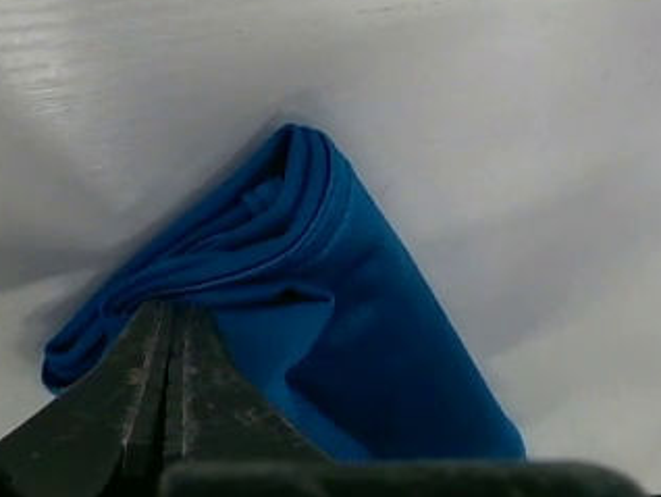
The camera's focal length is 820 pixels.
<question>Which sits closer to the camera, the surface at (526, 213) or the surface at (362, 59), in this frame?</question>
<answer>The surface at (362, 59)</answer>
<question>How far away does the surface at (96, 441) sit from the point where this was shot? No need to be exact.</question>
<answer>8 centimetres</answer>
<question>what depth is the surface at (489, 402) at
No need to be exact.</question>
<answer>23 centimetres</answer>
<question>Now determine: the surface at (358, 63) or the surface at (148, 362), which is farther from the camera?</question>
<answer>The surface at (358, 63)</answer>
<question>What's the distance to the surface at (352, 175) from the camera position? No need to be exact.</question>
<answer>17 centimetres</answer>
